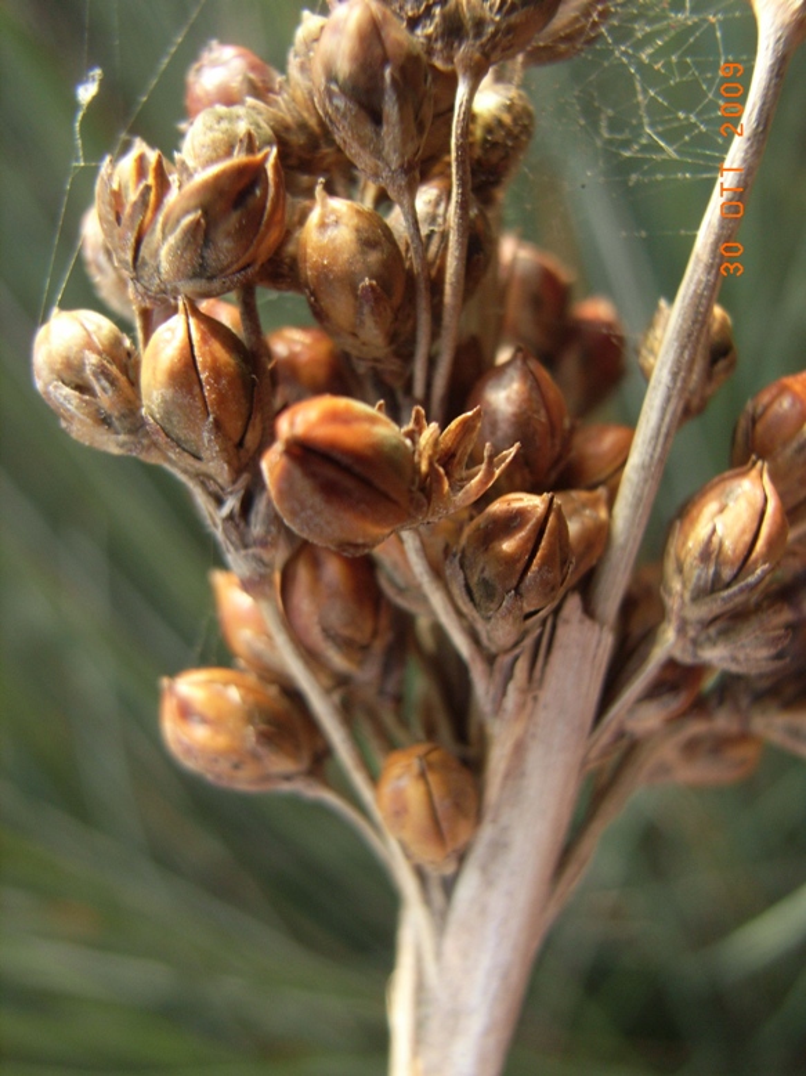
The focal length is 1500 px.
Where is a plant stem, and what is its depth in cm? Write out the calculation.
Position in the image: (514, 860)
Edge pixels: (452, 1072), (577, 595)
Size in pixels = √((577 − 452)² + (1072 − 595)²) = 493 px
Real size ≈ 1.5 cm
Depth = focal length × real size / size in pixels = 1500 × 1.5 / 493 = 4.6 cm
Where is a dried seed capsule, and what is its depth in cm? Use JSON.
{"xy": [201, 393], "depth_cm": 3.8}
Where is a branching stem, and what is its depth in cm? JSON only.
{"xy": [456, 233], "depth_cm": 3.8}
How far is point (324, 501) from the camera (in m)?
0.036
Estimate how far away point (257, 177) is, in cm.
3.9
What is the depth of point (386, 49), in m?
0.038
